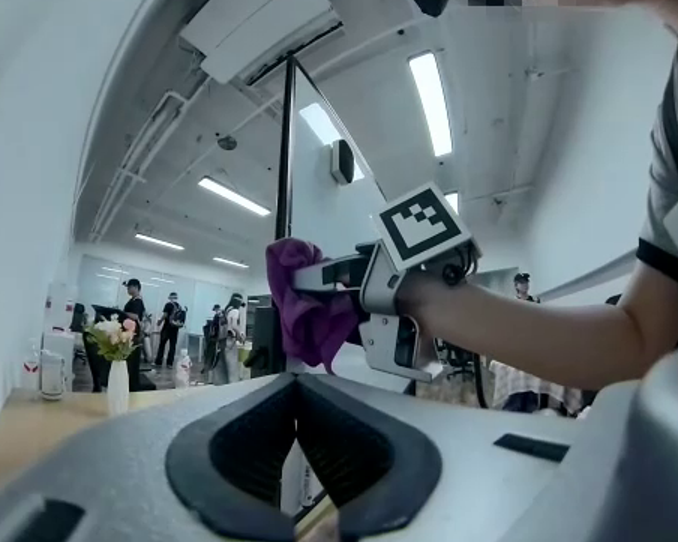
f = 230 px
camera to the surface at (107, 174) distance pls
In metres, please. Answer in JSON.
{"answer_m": 2.18}
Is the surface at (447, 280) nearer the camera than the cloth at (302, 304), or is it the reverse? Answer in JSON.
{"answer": "surface at (447, 280)"}
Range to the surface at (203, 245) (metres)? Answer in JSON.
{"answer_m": 4.91}
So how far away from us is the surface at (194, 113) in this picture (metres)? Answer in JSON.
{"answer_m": 1.98}
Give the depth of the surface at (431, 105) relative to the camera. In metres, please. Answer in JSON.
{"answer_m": 1.67}
